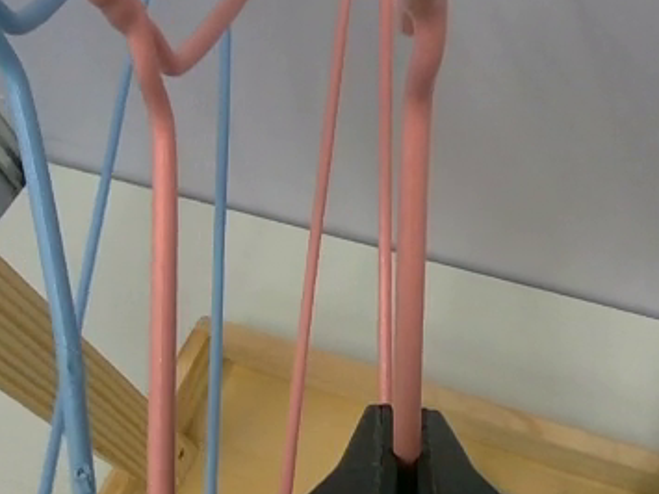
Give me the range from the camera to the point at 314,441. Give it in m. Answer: about 0.575m
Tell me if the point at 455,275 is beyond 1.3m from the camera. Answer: no
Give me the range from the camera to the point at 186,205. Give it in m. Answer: about 0.750m
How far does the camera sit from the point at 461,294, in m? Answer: about 0.643m
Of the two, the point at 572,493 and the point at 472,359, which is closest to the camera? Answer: the point at 572,493
